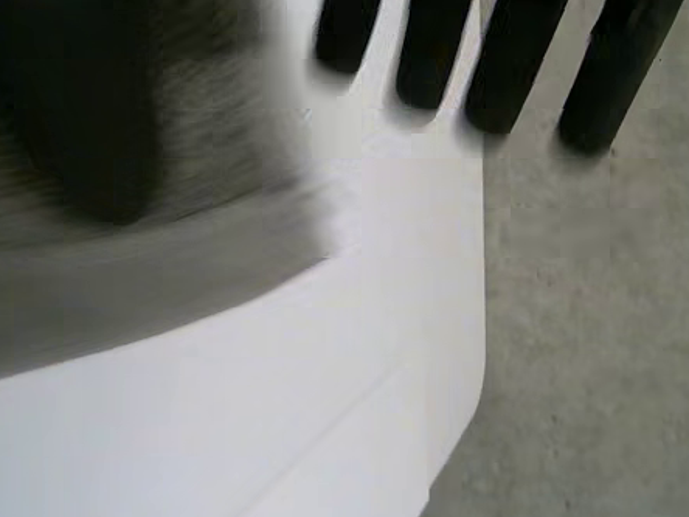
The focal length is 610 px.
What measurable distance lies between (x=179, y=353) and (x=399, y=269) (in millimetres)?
194

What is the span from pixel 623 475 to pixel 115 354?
0.533 metres

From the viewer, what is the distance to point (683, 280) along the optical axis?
0.502 m

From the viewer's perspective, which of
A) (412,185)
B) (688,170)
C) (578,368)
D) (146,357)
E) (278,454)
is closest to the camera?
(146,357)

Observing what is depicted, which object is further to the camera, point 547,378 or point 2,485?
point 547,378

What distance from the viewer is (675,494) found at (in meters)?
0.549

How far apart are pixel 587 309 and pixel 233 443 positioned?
405mm

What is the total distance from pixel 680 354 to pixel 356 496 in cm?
33.8

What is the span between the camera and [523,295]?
1.872 feet

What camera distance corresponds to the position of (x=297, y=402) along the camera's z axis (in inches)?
10.86

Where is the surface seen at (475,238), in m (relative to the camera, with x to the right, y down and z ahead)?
(0.117, -0.018, 0.543)

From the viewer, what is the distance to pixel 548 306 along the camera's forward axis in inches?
22.12

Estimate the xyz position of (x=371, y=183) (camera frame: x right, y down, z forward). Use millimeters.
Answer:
(15, -41, 335)

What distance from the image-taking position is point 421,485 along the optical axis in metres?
0.433

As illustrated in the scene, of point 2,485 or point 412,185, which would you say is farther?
point 412,185

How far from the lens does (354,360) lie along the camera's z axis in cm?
32.7

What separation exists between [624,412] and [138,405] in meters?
0.489

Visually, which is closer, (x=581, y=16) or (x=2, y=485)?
(x=2, y=485)

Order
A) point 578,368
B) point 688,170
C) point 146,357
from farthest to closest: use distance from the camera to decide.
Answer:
1. point 578,368
2. point 688,170
3. point 146,357

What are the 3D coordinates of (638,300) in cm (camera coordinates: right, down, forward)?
(25.4, 3.6, 52.4)

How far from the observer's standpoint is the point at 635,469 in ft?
1.841

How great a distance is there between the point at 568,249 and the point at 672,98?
0.150 metres

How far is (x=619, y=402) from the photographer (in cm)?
55.3
